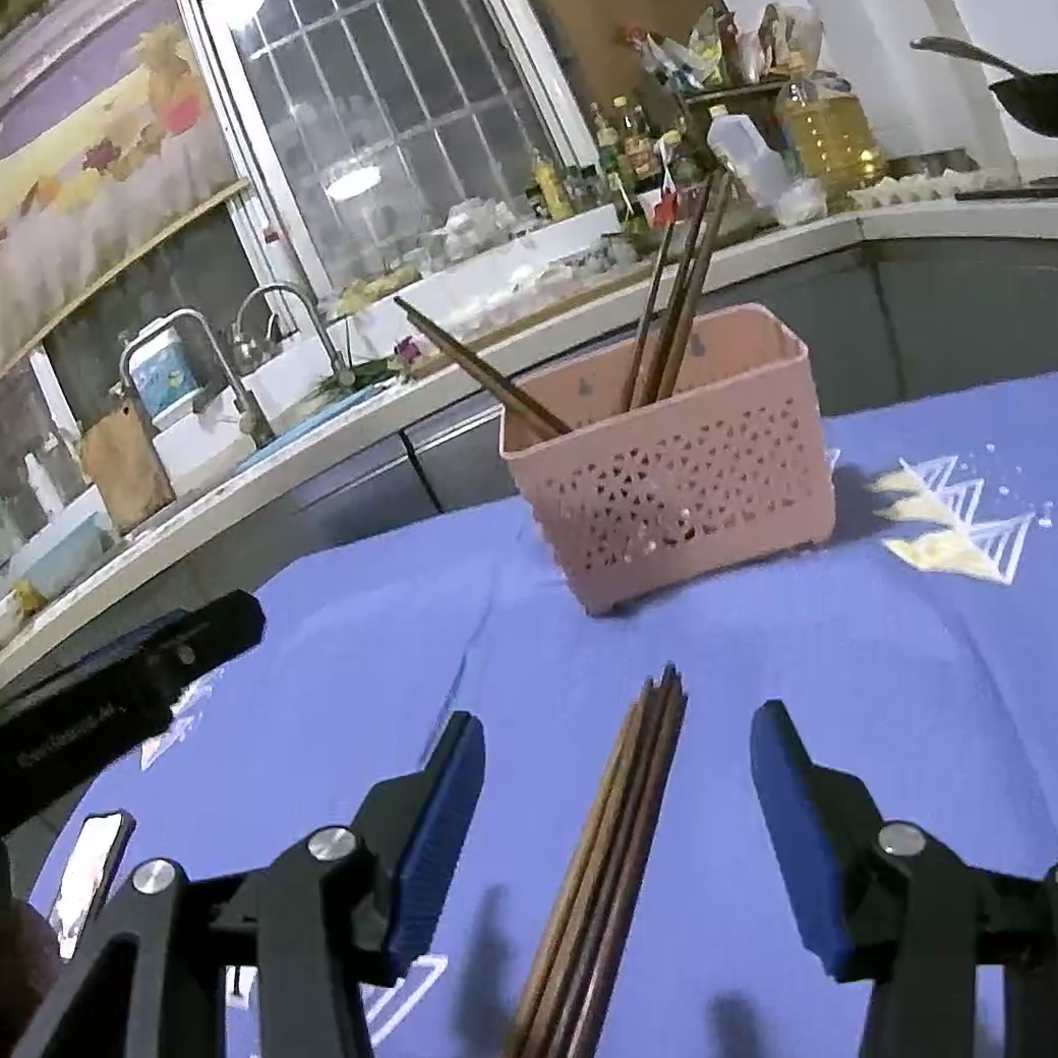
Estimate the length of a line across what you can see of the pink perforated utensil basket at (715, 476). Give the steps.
Real size ≈ 15.4 cm
Edge pixels: (529, 503), (818, 410)
Size in the image = √((818 − 529)² + (503 − 410)²) = 304 px
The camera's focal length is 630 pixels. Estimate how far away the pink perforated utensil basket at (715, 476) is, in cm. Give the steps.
Depth = focal length × real size / size in the image = 630 × 15.4 / 304 = 31.9 cm
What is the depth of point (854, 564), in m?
0.305
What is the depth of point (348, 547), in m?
0.651
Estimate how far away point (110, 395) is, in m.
1.053
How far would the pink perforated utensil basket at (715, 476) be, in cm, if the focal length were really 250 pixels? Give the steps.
Depth = focal length × real size / size in the image = 250 × 15.4 / 304 = 12.7 cm
